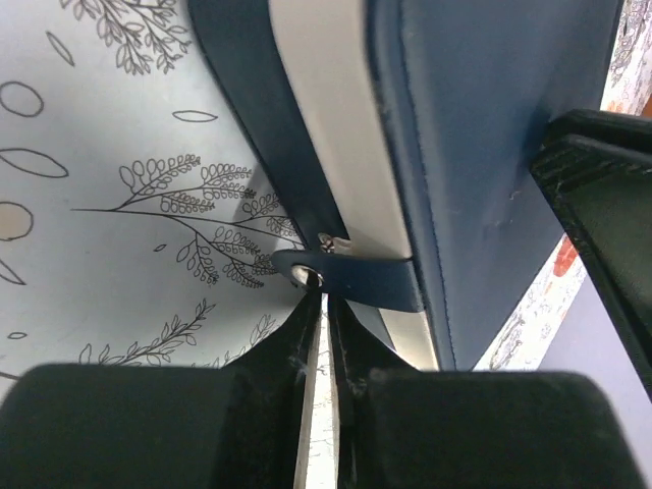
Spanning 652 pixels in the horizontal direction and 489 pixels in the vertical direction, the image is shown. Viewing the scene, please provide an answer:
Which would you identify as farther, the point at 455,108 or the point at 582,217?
the point at 582,217

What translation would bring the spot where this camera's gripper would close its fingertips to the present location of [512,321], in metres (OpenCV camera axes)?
(0.193, 0.055, 0.254)

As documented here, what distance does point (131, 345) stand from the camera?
10.3cm

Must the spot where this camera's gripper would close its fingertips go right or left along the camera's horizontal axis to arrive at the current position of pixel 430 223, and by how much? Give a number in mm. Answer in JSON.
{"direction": "right", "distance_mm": 26}

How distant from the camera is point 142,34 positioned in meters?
0.078

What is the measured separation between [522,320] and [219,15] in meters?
0.449

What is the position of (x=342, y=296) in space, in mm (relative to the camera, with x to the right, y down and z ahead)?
(4, 14, 122)

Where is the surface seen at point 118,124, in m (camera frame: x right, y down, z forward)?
(-0.043, -0.026, 0.081)

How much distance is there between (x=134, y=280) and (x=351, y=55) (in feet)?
0.238

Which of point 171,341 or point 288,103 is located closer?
point 288,103

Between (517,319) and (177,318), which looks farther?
(517,319)

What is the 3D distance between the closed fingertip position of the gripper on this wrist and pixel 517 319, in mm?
340

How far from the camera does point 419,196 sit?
0.081m

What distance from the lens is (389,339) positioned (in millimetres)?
130

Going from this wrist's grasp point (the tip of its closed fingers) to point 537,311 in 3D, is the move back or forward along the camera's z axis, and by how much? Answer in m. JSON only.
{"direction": "forward", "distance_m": 0.332}

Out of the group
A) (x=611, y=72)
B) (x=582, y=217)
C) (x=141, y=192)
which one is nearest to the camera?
(x=141, y=192)

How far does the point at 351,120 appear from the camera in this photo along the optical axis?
0.233 feet

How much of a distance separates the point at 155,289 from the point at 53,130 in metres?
0.044

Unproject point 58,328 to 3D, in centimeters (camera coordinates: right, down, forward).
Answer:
(-6.1, 1.8, 8.8)

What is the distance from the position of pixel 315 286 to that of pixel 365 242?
1.42 inches

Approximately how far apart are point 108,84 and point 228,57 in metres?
0.024

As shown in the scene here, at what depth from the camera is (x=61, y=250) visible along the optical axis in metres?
0.082

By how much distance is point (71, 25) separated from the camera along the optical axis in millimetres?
70

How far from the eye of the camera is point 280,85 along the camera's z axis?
7.7 cm

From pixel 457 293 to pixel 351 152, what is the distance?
0.190 feet

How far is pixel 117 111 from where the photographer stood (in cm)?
8.0

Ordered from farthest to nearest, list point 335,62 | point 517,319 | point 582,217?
point 517,319 → point 582,217 → point 335,62
